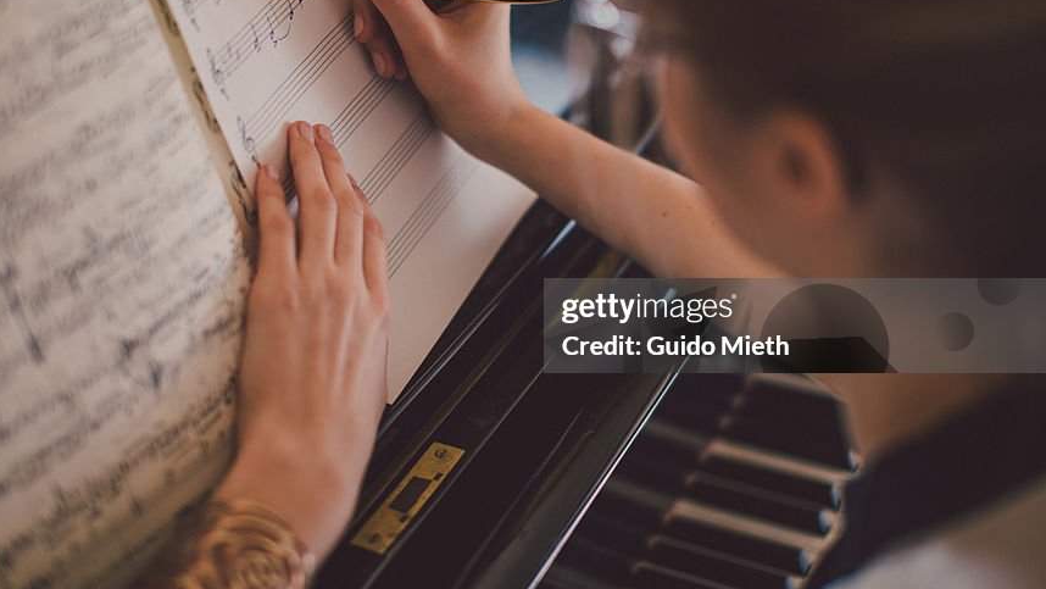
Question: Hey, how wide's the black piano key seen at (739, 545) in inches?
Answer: 0.5

